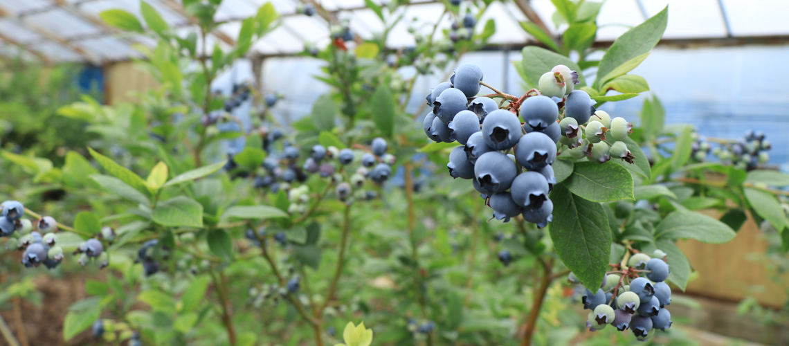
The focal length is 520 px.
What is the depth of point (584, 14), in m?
0.353
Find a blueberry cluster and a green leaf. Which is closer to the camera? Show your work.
Blueberry cluster: at (322, 165), depth ≈ 39.3 cm
Green leaf: at (581, 236), depth ≈ 20.9 cm
Depths: 20.9 < 39.3
Answer: green leaf
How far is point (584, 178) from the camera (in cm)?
20.7
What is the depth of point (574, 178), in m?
0.209
